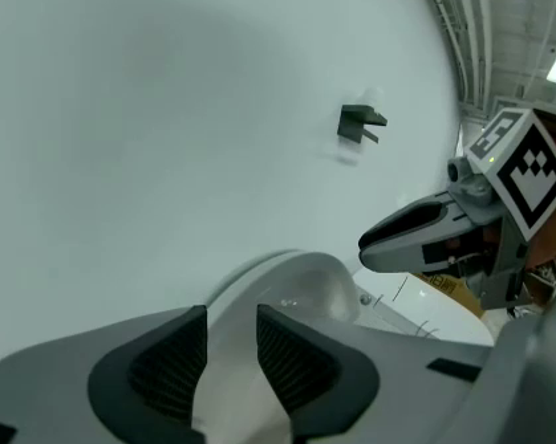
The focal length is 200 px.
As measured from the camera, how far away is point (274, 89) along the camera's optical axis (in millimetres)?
412

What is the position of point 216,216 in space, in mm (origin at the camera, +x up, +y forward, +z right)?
(11, 445, -139)

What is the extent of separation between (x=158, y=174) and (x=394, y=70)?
1.074 metres

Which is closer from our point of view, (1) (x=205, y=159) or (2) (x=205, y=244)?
(1) (x=205, y=159)

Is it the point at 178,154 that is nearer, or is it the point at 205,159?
the point at 178,154

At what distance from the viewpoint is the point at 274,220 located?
1.878 ft

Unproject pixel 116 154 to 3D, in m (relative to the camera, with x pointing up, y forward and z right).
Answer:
(0.114, 0.256, -0.268)

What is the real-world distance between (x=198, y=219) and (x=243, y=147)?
189 mm

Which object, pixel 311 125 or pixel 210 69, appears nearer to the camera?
pixel 210 69

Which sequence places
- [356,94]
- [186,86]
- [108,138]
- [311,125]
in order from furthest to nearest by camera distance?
[356,94] > [311,125] > [186,86] > [108,138]

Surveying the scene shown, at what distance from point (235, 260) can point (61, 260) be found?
0.409 meters

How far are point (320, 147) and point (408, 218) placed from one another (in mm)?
433

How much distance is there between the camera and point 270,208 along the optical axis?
54.6 cm

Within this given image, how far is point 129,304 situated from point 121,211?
233 millimetres

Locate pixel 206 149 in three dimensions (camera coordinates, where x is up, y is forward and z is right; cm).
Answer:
(14.7, 36.6, -13.9)

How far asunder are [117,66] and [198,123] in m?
0.177

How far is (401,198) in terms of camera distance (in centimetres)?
128.2

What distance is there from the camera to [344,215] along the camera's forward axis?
32.73 inches

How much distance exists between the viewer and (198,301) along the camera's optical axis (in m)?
0.501

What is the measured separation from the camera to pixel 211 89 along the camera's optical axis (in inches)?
12.68

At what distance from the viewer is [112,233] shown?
299mm

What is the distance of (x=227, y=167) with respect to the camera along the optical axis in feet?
1.360

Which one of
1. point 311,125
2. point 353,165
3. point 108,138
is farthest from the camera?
point 353,165
